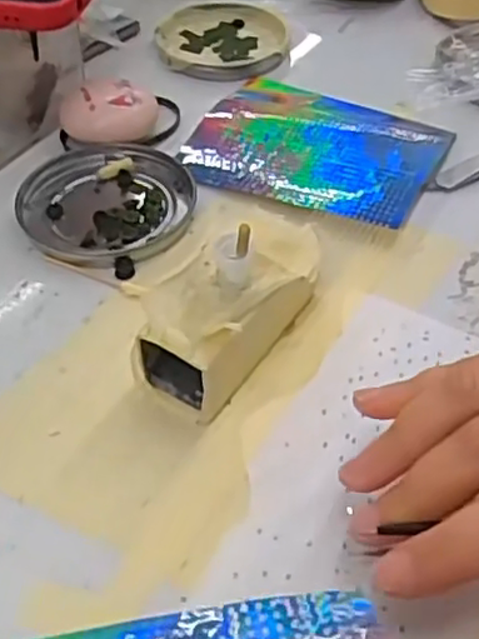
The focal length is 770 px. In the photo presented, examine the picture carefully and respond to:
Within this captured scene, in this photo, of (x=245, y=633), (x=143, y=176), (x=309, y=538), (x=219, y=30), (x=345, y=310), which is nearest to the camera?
(x=245, y=633)

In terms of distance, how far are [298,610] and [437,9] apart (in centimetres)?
42.4

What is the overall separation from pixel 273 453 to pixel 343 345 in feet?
0.184

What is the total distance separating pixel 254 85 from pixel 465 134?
0.123 metres

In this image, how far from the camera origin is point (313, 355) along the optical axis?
0.301 meters

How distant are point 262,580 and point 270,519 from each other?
2.0 centimetres

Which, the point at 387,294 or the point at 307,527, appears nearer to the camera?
the point at 307,527

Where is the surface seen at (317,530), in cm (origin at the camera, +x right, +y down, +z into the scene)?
(2.5, 6.7, 25.3)

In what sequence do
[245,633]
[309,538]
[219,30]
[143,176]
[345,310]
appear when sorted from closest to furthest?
1. [245,633]
2. [309,538]
3. [345,310]
4. [143,176]
5. [219,30]

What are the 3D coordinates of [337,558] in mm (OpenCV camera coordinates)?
(31, 74, 247)

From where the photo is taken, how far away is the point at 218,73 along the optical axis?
0.437m

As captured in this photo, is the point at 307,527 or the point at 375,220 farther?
the point at 375,220

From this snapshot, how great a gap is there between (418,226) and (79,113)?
0.578 ft

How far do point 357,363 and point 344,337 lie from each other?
14mm

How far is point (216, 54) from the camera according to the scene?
1.498 ft

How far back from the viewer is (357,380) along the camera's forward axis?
11.53 inches

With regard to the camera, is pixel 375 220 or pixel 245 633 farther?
pixel 375 220

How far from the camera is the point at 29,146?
39.5cm

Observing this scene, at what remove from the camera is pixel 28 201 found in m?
0.363

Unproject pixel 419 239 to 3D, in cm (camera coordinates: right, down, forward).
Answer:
(8.2, -3.6, 34.5)

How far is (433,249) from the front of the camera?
1.123 ft

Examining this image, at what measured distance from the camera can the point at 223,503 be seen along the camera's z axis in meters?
0.260

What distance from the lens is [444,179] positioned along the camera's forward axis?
37.3 cm
